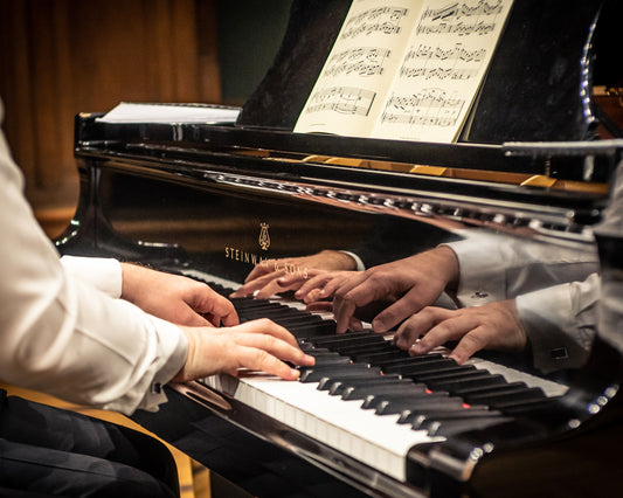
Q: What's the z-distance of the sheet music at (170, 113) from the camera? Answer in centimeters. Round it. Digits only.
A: 202
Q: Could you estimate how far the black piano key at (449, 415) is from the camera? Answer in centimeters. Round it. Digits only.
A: 110
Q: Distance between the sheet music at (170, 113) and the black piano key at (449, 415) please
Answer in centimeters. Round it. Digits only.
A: 107
